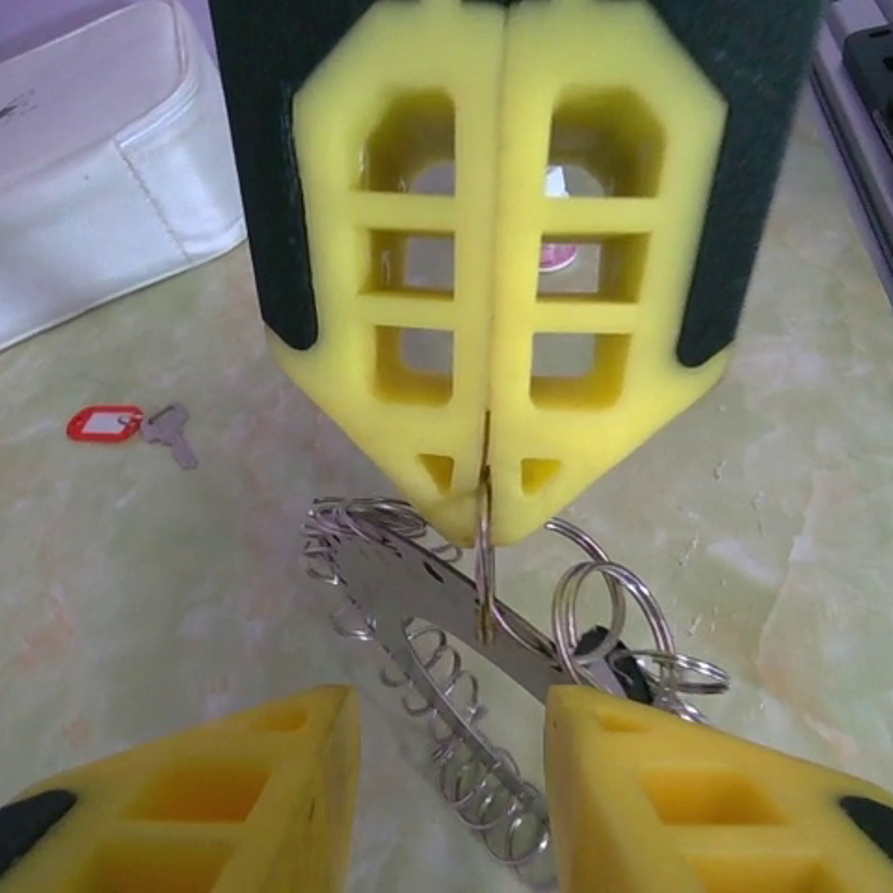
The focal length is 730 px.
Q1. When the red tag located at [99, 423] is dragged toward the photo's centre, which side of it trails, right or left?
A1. left

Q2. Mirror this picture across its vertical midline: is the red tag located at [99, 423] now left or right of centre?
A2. right

